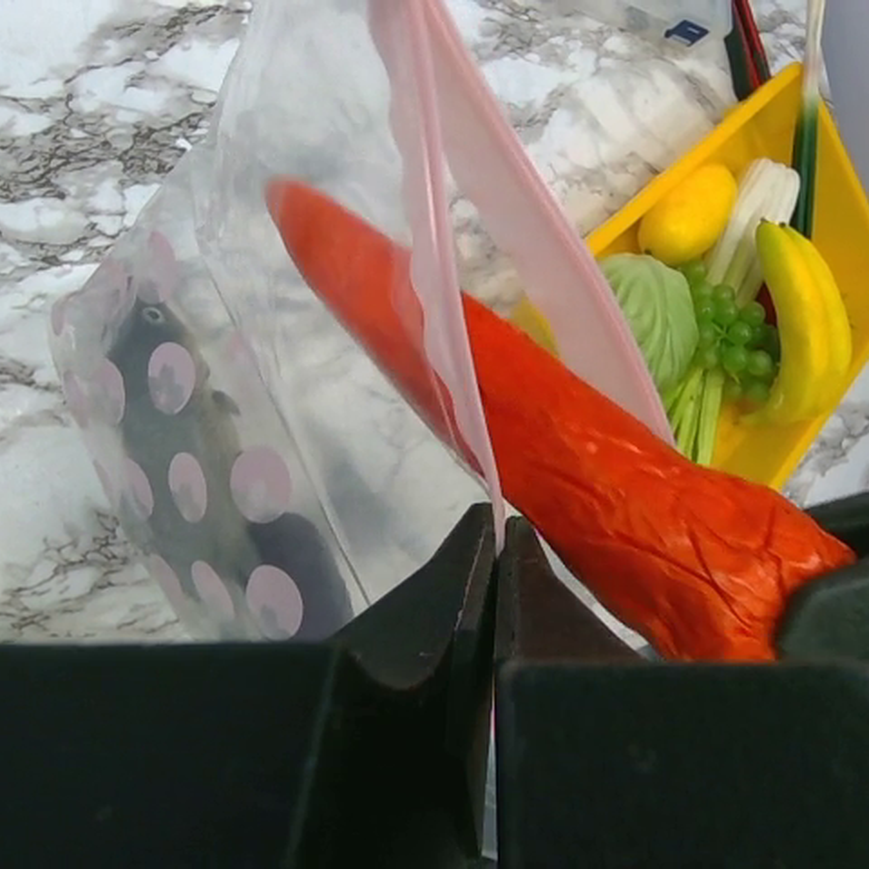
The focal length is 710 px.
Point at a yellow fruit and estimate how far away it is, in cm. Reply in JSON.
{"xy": [685, 225], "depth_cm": 50.9}
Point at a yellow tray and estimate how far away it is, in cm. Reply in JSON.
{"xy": [757, 127], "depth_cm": 58.9}
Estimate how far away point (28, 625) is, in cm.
33.1
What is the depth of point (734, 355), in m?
0.532
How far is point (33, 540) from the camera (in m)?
0.334
